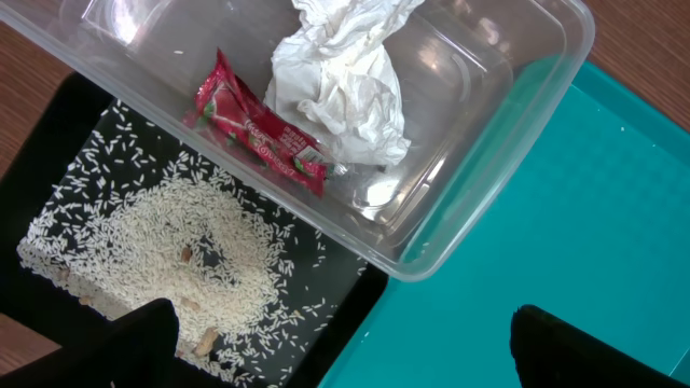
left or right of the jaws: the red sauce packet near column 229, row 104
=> left
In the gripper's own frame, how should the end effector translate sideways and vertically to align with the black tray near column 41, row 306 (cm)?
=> left: 25.1 cm; down: 13.6 cm
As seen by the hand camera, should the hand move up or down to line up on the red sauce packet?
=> up
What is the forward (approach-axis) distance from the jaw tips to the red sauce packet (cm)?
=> 18.3 cm
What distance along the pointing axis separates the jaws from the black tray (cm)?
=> 14.5 cm
